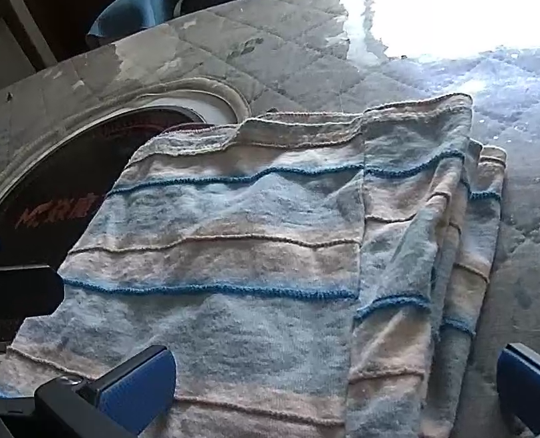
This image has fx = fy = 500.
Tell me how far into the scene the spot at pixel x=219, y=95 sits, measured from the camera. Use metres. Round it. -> 0.37 metres
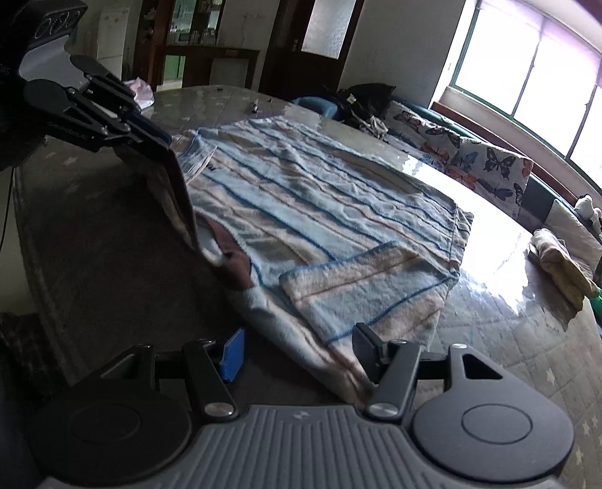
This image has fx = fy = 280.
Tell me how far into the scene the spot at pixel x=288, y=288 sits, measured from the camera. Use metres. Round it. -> 0.19 metres
